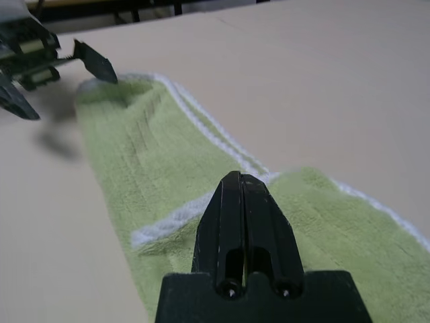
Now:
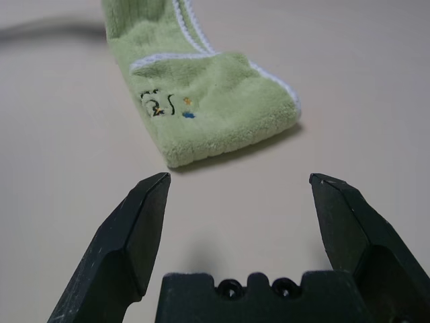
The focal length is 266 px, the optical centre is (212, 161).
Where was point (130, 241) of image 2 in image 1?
on the gripper
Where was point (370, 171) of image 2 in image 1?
out of view
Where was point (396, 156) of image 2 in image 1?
out of view
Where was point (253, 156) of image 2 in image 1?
hidden
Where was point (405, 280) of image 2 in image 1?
on the gripper
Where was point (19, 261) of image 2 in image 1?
out of view
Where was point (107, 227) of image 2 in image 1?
on the gripper
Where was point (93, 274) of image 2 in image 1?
on the gripper
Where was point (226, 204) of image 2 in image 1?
out of view
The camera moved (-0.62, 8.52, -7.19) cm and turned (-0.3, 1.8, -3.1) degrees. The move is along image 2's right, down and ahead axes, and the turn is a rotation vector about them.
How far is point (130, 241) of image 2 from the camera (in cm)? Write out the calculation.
Same point in image 1: it moves with the camera, so can't triangulate
Estimated depth ≈ 8.2 cm
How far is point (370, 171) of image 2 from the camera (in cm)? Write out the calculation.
Same point in image 1: out of view, so can't triangulate
Estimated depth ≈ 20.8 cm
